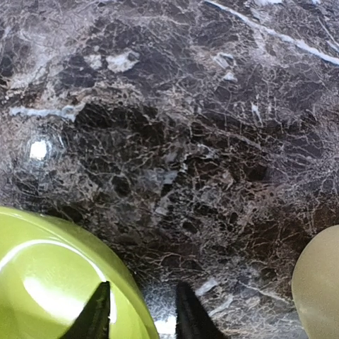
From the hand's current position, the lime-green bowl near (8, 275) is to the left.
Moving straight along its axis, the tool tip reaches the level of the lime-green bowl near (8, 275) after 1 cm.
